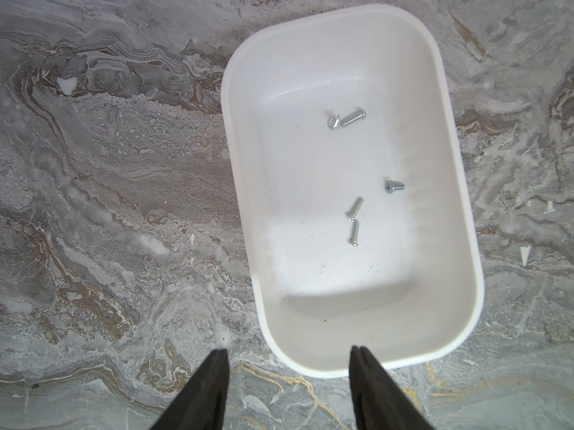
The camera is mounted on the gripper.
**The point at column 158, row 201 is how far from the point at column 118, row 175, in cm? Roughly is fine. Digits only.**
5

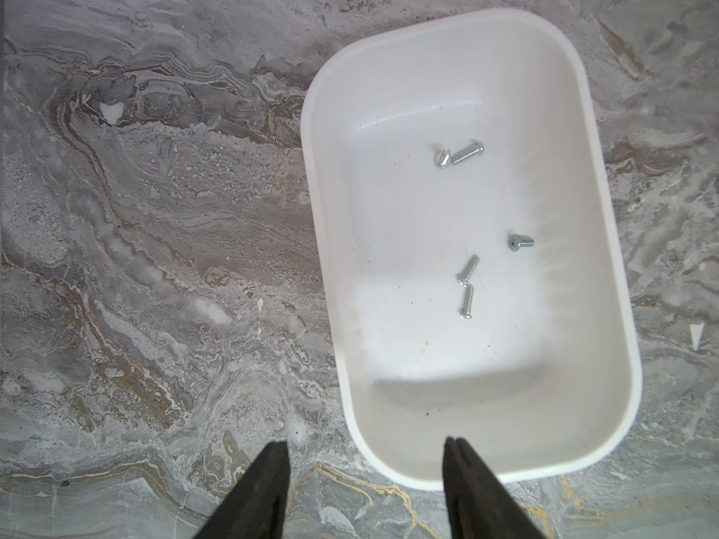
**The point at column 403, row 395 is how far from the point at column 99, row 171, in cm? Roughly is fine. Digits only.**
30

